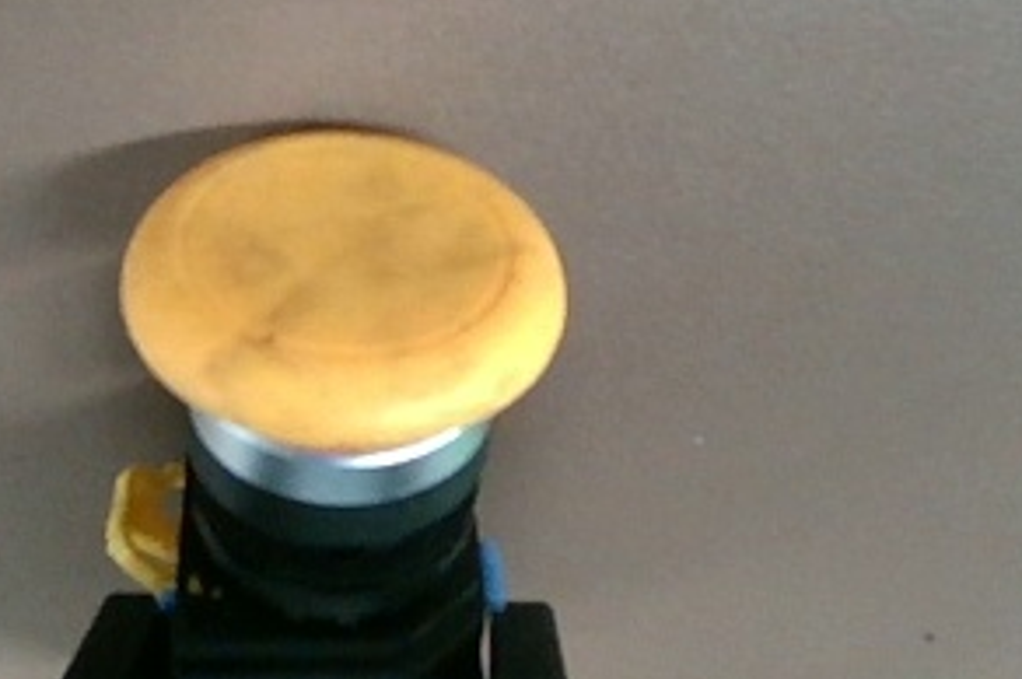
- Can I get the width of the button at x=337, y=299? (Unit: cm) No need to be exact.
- 4 cm.
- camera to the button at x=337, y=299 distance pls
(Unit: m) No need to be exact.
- 0.12 m.
